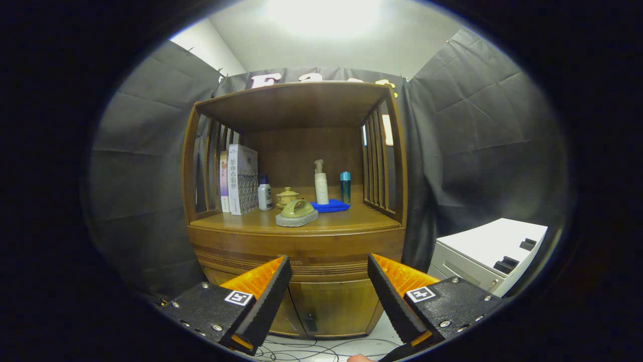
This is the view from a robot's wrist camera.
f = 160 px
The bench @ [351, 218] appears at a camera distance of 41 cm.
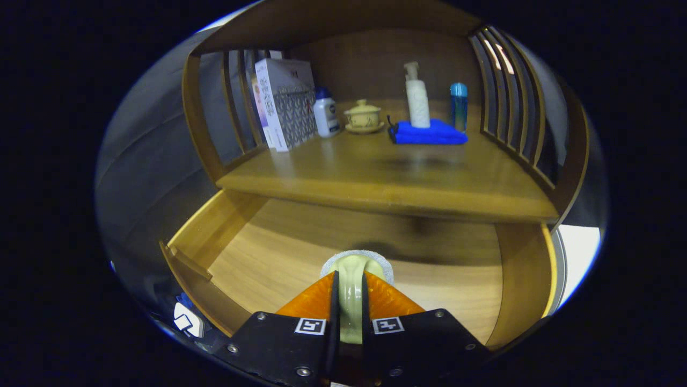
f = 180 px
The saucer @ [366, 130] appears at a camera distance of 35 cm.
